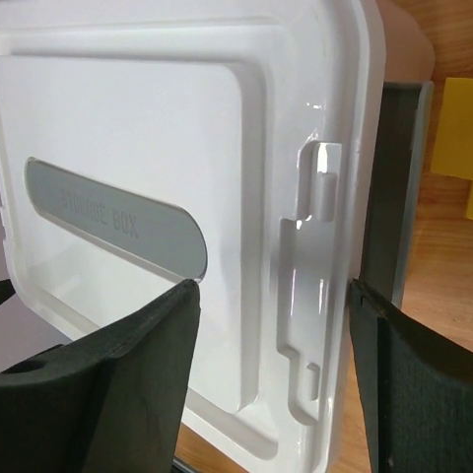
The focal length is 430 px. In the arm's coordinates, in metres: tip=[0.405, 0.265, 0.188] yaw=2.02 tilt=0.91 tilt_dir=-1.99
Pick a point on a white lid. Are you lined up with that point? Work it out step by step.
White lid: at (194, 105)
Going straight down, the gripper lands at: (286, 284)
Offset right in the image ≈ -0.038 m
Offset up in the image ≈ 0.064 m
Image right, in the arm's axes = (cos(yaw), sin(yaw)) = (cos(2.02), sin(2.02)) = (-0.434, 0.901)
Image up, in the arm's axes = (-sin(yaw), cos(yaw)) = (-0.901, -0.434)
Move = offset right · image right + offset up · image up = -0.038 · (-0.434, 0.901) + 0.064 · (-0.901, -0.434) = (-0.041, -0.062) m
Goal = tip + move = (0.405, 0.265) + (-0.041, -0.062) = (0.364, 0.203) m
Distance to move = √((-0.041)² + (-0.062)²) = 0.074 m
Lined up (within 0.02 m)? 0.074 ≥ 0.02, so no
